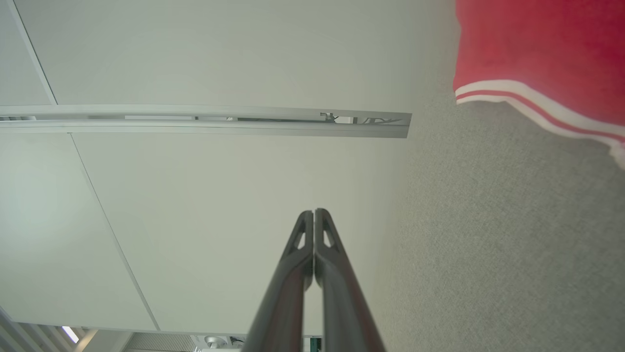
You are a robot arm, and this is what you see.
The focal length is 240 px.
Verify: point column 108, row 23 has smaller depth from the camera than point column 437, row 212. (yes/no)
No.
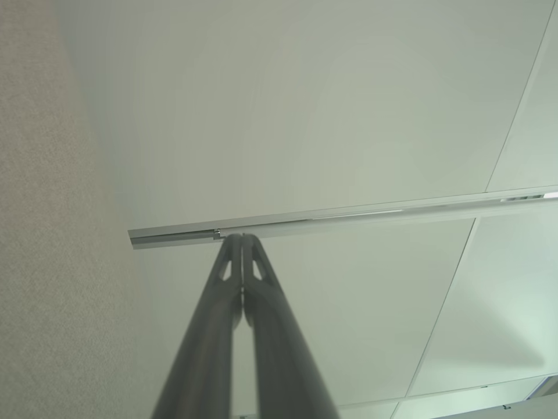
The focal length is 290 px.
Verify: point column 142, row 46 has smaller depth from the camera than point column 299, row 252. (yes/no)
Yes.
